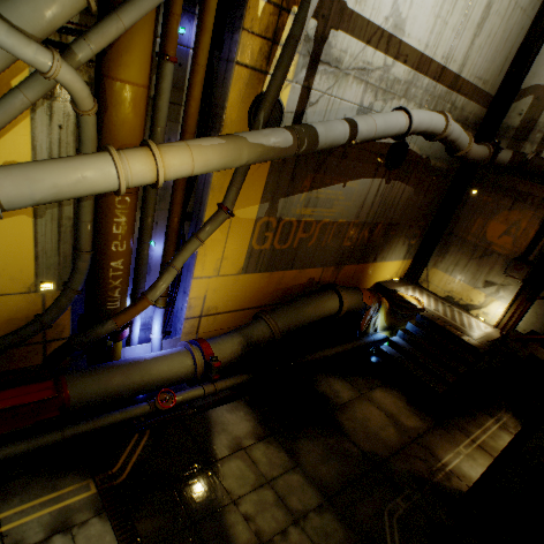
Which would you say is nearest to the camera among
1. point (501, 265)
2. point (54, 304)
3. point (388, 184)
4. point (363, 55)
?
point (54, 304)

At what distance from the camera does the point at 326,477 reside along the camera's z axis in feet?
21.5

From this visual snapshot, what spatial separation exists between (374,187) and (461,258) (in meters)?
4.92

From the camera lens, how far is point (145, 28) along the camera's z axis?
16.6 feet

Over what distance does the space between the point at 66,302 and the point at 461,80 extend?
11155 millimetres

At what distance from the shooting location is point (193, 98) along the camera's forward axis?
20.3 feet

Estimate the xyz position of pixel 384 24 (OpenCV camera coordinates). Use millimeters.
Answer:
(2212, -4912, 8029)

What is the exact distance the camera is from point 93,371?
6.18m

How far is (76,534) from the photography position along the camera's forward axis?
452 centimetres

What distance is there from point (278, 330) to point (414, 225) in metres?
7.05

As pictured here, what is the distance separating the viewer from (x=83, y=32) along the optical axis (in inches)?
181

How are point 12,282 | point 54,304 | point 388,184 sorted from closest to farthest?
point 12,282 → point 54,304 → point 388,184

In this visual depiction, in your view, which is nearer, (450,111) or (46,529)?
(46,529)

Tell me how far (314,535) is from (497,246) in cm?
1061

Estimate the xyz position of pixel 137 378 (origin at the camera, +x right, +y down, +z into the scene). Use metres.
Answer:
(-2.50, 1.99, 6.54)

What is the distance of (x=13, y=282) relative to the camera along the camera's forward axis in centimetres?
556

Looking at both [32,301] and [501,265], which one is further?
[501,265]

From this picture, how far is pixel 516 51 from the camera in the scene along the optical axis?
11701 millimetres

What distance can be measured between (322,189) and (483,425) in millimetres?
7163

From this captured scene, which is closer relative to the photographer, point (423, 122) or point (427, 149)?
point (423, 122)

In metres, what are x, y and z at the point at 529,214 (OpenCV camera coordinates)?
(7.61, -1.63, 11.73)

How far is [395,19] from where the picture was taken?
8153 millimetres

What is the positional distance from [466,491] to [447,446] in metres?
1.51
